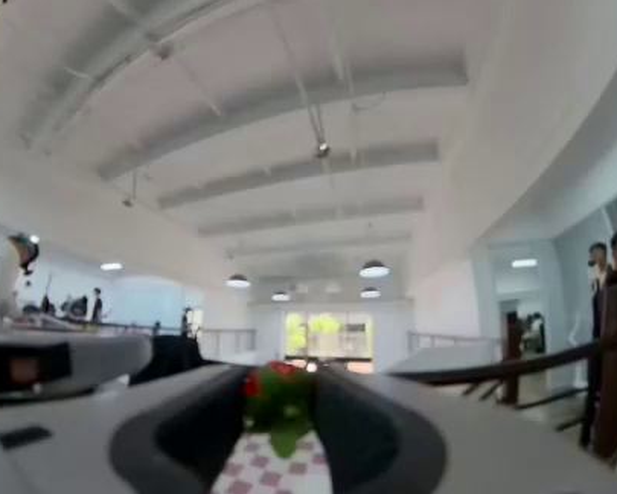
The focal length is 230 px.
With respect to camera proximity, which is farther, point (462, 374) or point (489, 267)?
point (489, 267)

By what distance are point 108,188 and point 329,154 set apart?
4409mm

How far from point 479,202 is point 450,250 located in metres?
1.339

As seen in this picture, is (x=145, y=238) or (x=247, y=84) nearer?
(x=247, y=84)

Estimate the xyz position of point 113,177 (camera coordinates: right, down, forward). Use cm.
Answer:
(-354.1, -134.2, 326.5)

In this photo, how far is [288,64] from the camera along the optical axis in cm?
220.1

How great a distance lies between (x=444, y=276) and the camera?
14.674 ft

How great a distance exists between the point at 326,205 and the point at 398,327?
13.850ft

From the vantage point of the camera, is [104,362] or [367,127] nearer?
[104,362]

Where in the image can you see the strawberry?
(278, 398)

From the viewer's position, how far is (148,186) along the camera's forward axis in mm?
4099

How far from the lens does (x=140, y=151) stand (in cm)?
311.2

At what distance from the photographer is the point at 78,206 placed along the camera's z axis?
124.29 inches

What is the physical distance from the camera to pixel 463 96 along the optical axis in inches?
96.56

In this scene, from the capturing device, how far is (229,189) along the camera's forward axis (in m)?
4.324

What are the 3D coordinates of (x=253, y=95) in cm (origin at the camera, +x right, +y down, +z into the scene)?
(-63.9, -191.6, 254.9)

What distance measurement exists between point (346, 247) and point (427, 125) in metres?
3.961

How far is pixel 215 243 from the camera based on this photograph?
625.4 centimetres
